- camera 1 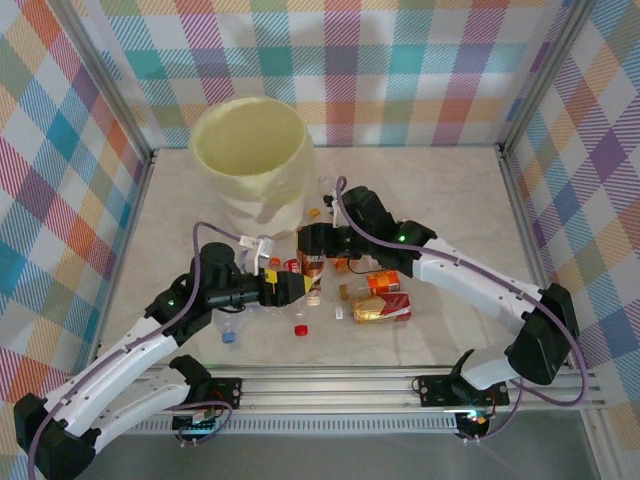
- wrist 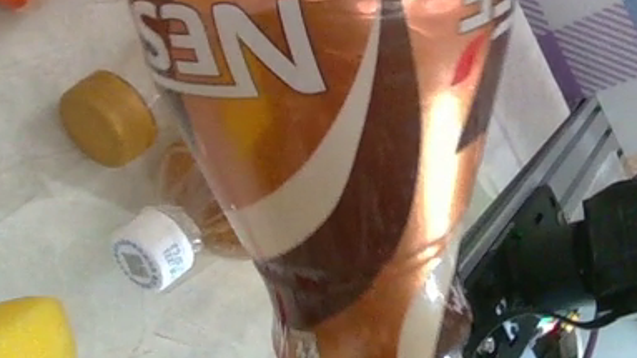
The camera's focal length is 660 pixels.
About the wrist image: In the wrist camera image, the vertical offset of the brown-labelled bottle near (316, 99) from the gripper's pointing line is 3 cm up.
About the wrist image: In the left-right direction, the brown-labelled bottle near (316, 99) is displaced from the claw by 1 cm to the left.
